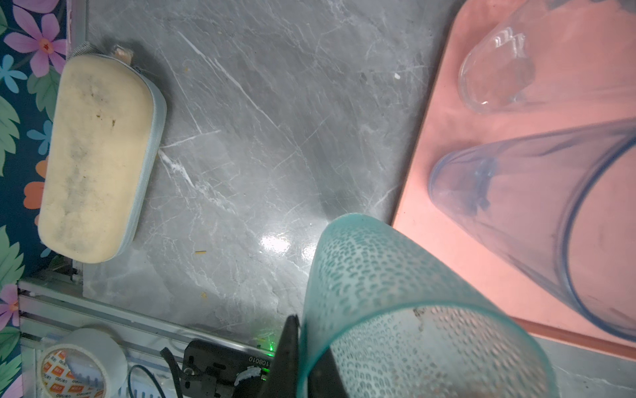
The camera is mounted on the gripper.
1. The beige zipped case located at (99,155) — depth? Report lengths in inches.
7.4 inches
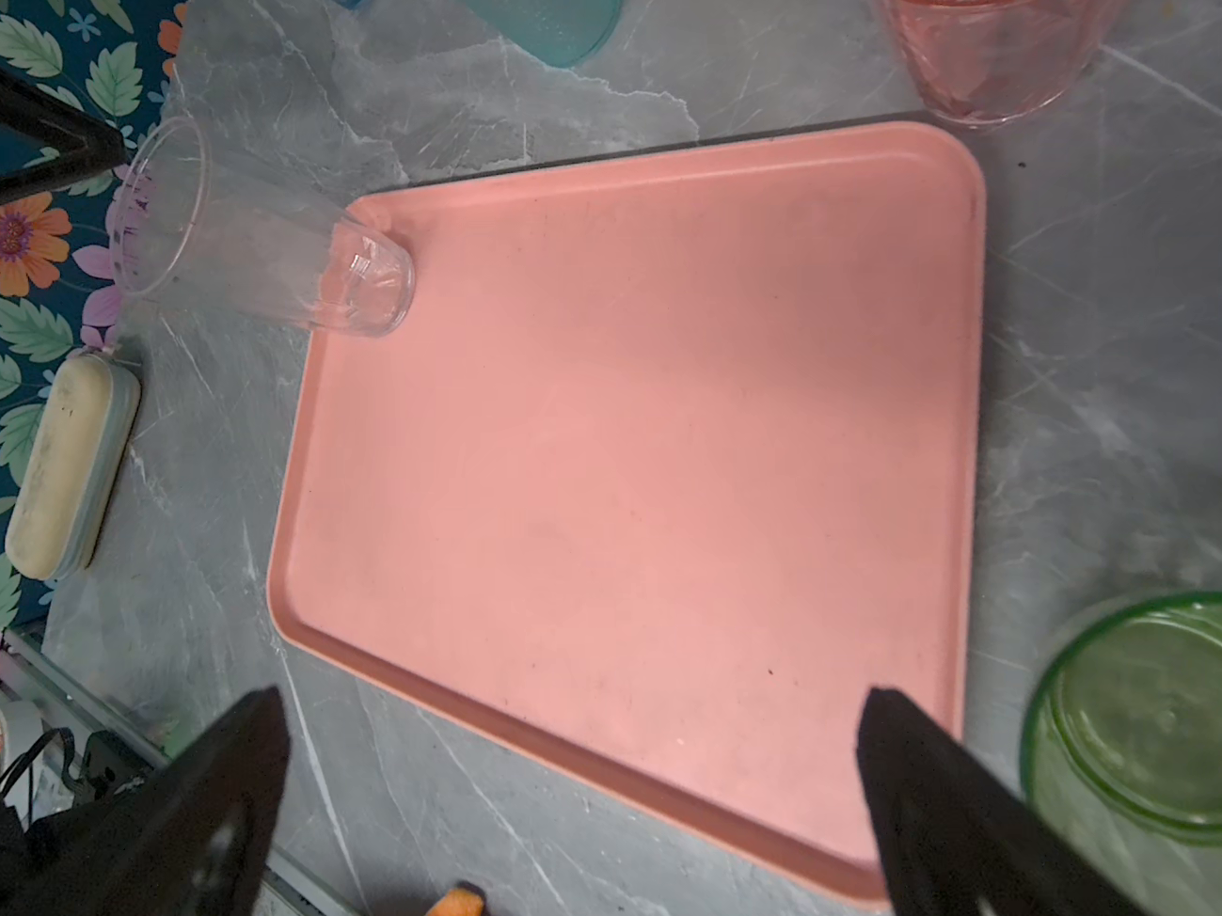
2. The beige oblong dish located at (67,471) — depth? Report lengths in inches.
20.9 inches
